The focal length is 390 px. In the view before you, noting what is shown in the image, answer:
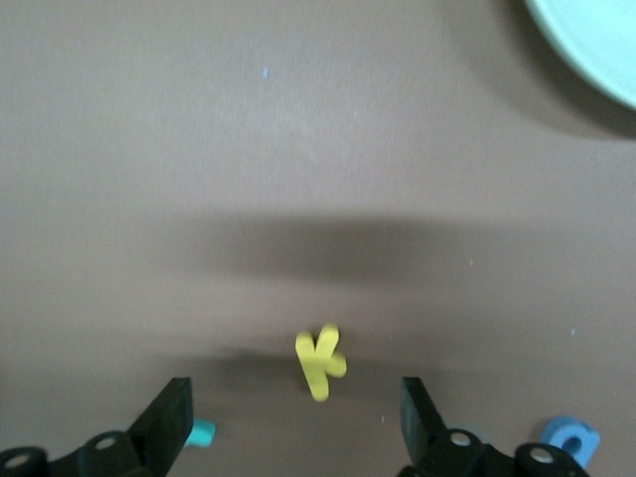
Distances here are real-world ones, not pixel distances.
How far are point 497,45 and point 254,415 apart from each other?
21.5cm

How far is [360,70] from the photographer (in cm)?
17.5

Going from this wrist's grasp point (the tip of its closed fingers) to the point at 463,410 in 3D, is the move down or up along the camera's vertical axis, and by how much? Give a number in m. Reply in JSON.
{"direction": "down", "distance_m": 0.026}

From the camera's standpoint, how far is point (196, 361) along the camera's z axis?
0.195 meters

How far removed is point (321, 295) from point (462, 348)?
0.252ft

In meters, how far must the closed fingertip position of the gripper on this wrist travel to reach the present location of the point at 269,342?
0.035

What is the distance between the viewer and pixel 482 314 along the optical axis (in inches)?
7.57

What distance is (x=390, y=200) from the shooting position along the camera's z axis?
7.23 inches

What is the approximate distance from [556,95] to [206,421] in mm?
235

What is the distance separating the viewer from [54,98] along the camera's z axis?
0.176 m

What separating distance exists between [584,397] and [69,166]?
0.283 metres

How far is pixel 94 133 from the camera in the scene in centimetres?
17.8

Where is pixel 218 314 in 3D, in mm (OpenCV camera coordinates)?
(-51, 36, 191)

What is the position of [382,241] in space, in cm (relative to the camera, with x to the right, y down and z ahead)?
(2.9, 0.0, 18.7)

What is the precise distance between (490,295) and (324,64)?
137 millimetres

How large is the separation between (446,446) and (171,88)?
17.8 centimetres

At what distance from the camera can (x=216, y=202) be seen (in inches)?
7.22

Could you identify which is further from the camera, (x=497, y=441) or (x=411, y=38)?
(x=497, y=441)

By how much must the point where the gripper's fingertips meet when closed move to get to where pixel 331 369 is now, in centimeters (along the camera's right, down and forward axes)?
(1.5, 0.0, 2.5)

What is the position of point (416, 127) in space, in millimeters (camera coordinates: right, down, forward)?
(45, -54, 179)

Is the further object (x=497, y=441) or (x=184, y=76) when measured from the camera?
(x=497, y=441)

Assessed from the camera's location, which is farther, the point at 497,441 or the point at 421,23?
the point at 497,441

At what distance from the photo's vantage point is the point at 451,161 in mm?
181

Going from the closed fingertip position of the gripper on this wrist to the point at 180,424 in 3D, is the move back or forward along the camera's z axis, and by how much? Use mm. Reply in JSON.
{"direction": "back", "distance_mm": 24}

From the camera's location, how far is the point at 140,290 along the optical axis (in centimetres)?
18.9
